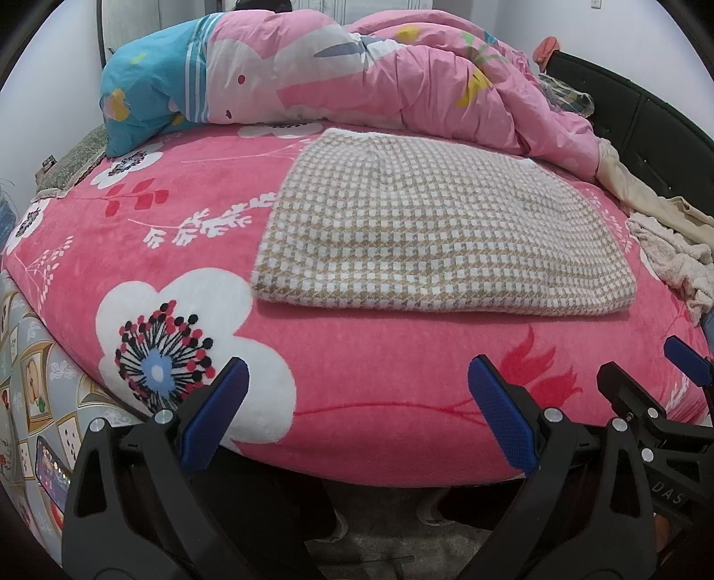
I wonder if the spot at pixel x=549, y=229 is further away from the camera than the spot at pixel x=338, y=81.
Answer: No.
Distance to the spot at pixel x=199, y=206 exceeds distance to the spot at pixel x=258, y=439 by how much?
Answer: About 130 mm.
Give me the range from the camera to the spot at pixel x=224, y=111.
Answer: About 465 mm.
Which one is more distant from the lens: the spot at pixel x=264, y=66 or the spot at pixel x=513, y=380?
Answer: The spot at pixel x=264, y=66.
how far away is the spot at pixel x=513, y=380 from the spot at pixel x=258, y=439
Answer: About 226 mm.
